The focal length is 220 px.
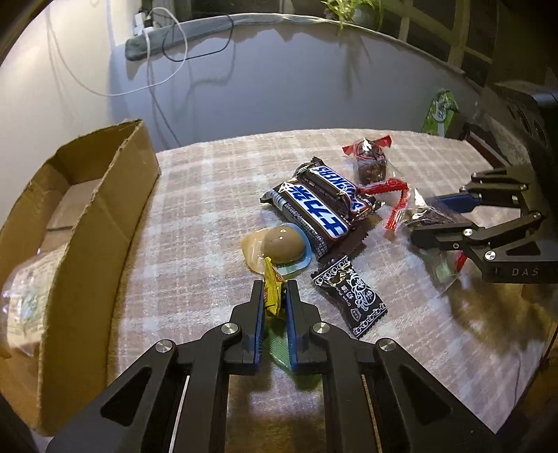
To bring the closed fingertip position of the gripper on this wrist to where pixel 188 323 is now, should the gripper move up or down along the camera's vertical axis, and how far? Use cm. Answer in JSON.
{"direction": "down", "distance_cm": 2.1}

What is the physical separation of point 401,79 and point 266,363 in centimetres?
89.4

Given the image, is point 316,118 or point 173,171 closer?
point 173,171

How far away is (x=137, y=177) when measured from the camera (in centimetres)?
14.9

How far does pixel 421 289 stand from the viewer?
0.421ft

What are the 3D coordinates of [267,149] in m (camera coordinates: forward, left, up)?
(0.223, 0.008, 0.090)

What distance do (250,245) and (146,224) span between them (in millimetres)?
94

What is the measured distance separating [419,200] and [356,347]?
0.453 feet

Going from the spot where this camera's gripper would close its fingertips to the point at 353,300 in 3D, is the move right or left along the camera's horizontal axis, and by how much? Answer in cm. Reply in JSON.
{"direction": "right", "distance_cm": 4.7}

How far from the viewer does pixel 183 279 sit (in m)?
0.13

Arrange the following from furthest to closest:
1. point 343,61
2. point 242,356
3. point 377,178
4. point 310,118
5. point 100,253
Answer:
point 310,118 → point 343,61 → point 377,178 → point 100,253 → point 242,356

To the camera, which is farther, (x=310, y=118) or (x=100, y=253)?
(x=310, y=118)

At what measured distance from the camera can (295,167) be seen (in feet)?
0.67

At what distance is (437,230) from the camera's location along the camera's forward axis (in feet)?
0.40

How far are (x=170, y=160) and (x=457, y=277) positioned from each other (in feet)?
1.00

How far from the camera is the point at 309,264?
141 mm

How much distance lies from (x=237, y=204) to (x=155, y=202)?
0.08 m

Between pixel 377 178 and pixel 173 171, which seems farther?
pixel 173 171

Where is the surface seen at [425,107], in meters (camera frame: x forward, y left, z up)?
(0.632, -0.639, 0.526)

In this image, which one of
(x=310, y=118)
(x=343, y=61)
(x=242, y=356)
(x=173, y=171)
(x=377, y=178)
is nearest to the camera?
(x=242, y=356)

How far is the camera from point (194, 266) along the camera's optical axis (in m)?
0.14

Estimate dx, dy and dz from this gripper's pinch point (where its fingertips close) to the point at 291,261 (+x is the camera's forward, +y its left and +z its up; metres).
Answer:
(0.007, -0.011, 0.015)

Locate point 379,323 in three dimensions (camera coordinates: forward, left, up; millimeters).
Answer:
(116, -66, -58)

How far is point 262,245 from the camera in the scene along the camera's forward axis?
13.8cm

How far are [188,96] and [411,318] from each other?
676mm

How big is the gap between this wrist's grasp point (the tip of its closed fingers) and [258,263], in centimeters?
1.8

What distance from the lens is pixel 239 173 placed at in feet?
0.65
